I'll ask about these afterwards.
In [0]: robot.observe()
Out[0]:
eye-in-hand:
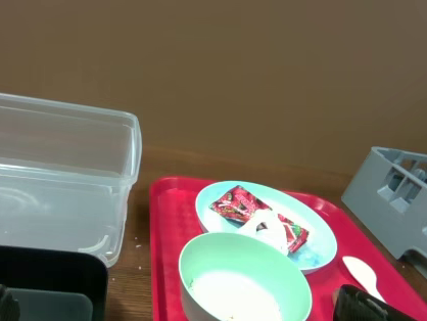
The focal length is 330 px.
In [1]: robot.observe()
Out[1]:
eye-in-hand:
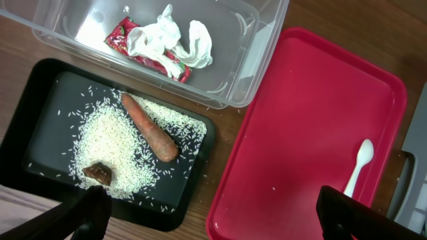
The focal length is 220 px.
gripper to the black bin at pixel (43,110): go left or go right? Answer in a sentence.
To reach the black bin at pixel (43,110), the hand has to go left.
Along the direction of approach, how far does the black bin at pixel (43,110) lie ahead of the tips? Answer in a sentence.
Measured along the approach axis, the fingertips are short of the black bin at pixel (43,110) by 22.8 cm.
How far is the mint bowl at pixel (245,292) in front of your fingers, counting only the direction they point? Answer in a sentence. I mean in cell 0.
Moving straight along its axis, the tool tip reaches the level of the mint bowl at pixel (245,292) after 18.2 cm.
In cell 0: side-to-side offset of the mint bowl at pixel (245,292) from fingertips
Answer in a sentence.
The arm's lateral step to align the jaws with the mint bowl at pixel (245,292) is 7.0 cm right.
